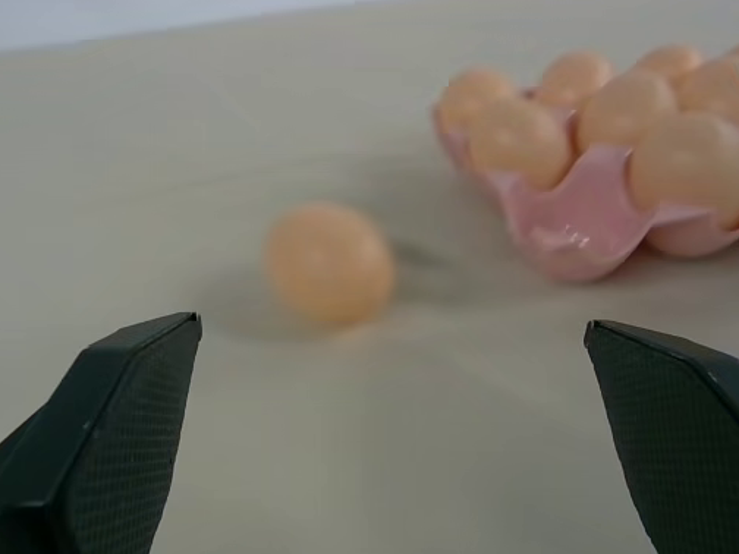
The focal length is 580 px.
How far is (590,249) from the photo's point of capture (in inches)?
7.92

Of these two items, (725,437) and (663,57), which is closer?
(725,437)

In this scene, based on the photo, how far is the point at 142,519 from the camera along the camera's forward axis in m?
0.07

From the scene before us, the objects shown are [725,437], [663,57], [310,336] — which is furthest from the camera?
[663,57]

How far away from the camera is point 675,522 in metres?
0.08

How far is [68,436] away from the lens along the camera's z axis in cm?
6.1

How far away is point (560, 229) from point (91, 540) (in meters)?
0.19

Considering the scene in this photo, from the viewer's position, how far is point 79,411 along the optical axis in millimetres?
64

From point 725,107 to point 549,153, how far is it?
0.07 meters

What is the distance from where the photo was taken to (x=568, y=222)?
0.696 feet

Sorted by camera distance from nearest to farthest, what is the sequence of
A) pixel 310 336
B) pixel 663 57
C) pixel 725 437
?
pixel 725 437 < pixel 310 336 < pixel 663 57

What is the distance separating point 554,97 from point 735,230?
3.75 inches

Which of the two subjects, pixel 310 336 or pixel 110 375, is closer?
pixel 110 375

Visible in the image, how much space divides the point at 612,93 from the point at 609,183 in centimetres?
5.2

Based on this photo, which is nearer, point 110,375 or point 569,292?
point 110,375

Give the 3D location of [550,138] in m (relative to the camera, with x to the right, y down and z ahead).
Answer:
(0.070, -0.053, 0.227)

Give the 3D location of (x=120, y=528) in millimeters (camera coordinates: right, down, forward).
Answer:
(-30, 30, 67)

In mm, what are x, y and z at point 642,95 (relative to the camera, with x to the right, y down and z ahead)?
(107, -71, 230)

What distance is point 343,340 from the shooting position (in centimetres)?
19.1

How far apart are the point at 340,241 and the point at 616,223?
0.314 ft

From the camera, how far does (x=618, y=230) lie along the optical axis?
0.657ft

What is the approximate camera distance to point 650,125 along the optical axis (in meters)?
0.22
